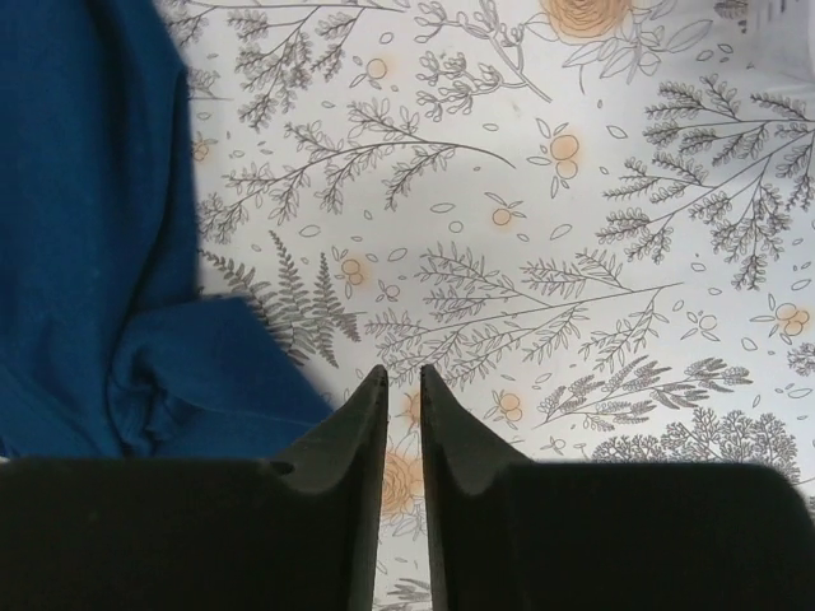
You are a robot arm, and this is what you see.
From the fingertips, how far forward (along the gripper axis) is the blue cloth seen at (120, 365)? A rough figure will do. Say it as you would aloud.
Four centimetres
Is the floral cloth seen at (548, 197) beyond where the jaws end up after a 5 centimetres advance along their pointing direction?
Yep
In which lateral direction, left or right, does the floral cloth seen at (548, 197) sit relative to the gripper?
Right
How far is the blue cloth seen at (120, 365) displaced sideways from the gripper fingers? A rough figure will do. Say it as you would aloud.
Left thirteen centimetres
